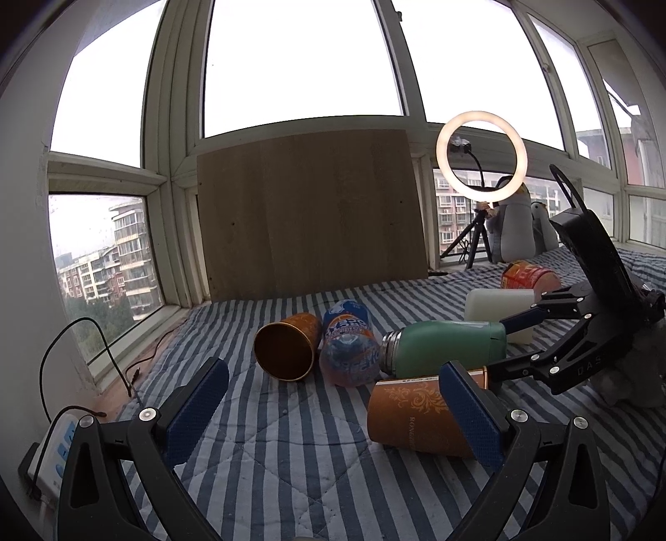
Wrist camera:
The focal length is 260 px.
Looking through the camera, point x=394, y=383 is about 7 inches away.
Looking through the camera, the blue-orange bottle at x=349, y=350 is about 10 inches away.
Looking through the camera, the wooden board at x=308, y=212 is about 23 inches away.
